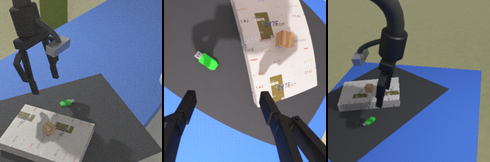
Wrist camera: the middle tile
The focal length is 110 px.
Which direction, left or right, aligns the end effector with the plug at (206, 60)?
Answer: left
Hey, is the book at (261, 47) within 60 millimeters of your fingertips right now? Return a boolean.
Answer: false
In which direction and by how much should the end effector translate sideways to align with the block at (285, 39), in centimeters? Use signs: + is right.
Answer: +8.8
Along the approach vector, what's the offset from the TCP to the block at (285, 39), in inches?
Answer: 2.0
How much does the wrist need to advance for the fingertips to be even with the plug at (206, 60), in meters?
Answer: 0.076
